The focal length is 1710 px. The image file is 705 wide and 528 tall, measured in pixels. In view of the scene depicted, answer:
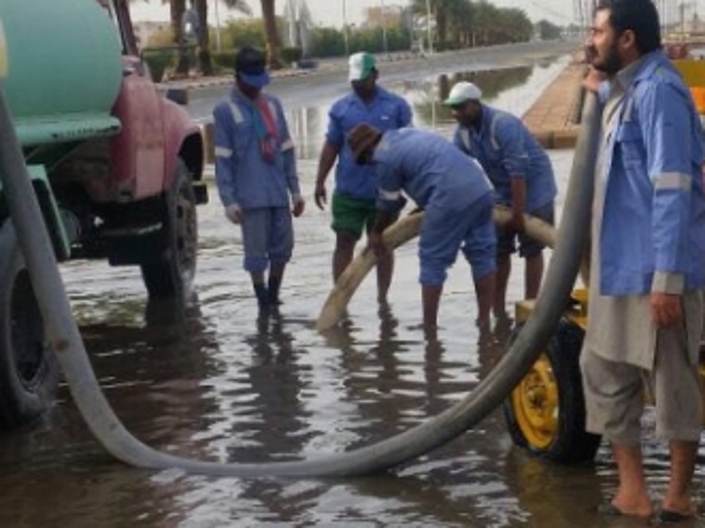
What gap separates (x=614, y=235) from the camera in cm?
586

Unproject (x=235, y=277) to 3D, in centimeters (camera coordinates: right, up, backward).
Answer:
(-91, -11, -1360)

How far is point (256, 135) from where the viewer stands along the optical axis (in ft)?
36.9

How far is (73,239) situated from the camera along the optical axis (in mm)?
10535

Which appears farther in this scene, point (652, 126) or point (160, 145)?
point (160, 145)

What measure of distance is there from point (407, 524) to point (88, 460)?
183 centimetres

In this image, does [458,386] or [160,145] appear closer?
[458,386]

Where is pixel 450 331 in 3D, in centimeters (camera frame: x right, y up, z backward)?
(59, -40, -1024)

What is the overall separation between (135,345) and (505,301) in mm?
2358

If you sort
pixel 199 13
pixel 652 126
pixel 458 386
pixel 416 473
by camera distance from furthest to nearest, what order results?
1. pixel 199 13
2. pixel 458 386
3. pixel 416 473
4. pixel 652 126

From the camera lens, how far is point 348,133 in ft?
35.0

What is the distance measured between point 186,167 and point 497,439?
6322 millimetres

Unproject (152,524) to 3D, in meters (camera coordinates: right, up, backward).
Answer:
(-0.71, -0.94, -6.21)

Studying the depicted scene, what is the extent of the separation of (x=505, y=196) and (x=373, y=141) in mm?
991

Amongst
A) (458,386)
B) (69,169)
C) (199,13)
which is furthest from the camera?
(199,13)

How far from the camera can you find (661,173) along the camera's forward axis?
560 cm

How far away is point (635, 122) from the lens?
577 cm

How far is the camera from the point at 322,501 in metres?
6.42

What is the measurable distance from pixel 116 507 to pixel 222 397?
2179 millimetres

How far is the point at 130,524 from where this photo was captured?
6.22 meters

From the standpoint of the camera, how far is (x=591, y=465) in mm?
6758

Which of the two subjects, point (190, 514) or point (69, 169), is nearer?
point (190, 514)

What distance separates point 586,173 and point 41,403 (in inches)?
132
